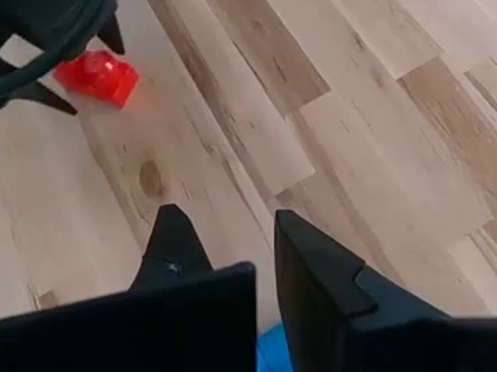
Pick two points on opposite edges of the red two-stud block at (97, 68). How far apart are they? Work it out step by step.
Actual span: about 3.6 cm
Edges: (89, 94), (104, 51)
Span in the image = sqrt((104 - 89)^2 + (94 - 51)^2) = 46 px
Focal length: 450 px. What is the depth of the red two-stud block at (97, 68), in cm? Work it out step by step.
Distance = focal length * actual span / span in the image = 450 * 3.6 / 46 = 35.2 cm
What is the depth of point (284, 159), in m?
0.33
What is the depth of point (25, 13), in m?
0.22
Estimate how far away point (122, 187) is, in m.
0.34
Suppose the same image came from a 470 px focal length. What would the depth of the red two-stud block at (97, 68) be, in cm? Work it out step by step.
Distance = focal length * actual span / span in the image = 470 * 3.6 / 46 = 36.8 cm
